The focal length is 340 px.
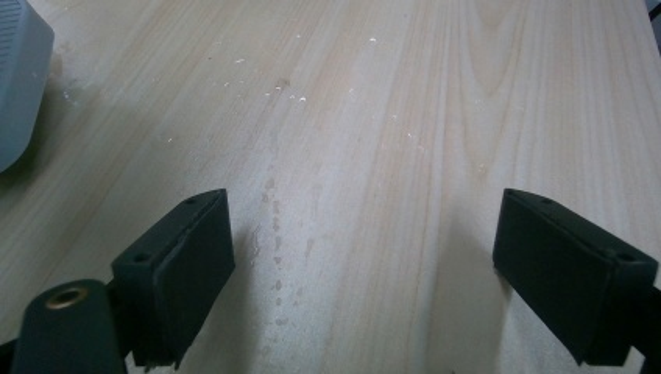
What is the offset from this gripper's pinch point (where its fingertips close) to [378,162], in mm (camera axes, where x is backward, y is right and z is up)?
(-6, 7, 16)

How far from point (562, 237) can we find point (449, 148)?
0.061 meters

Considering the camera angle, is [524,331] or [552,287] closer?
[552,287]

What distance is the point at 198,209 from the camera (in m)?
0.077

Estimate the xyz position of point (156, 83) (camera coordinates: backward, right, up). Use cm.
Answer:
(-13.7, -7.1, 4.2)

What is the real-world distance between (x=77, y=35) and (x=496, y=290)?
197 millimetres

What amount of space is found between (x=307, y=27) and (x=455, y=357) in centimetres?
14.3

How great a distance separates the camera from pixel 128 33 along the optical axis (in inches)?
5.97

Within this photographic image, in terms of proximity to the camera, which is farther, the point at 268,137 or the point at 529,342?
the point at 268,137

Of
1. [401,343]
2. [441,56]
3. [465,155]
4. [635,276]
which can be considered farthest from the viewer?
[441,56]

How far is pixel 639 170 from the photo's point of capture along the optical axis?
0.119 metres

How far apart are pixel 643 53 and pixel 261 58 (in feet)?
0.548

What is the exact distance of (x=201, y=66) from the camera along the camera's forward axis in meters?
0.142

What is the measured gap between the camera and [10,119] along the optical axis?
0.094 meters

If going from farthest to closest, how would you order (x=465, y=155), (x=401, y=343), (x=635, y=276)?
1. (x=465, y=155)
2. (x=401, y=343)
3. (x=635, y=276)

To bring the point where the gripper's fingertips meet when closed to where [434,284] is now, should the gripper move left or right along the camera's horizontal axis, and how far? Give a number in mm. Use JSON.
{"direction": "right", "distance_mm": 21}

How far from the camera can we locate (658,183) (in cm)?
11.6

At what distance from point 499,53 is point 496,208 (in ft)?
0.254

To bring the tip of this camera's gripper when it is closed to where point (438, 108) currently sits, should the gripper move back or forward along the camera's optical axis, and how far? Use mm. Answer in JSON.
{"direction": "forward", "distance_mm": 18}

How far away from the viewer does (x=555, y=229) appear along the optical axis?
6.8 cm

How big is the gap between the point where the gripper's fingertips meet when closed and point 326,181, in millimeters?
15

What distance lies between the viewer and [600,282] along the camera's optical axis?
2.32 inches

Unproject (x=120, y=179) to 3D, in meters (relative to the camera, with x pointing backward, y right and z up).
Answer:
(-0.115, -0.072, 0.003)

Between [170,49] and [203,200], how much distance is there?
0.100m

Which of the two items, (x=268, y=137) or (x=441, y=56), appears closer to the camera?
(x=268, y=137)

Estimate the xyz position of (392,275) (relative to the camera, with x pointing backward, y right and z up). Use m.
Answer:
(-0.100, 0.018, -0.026)

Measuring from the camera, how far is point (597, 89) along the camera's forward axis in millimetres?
138
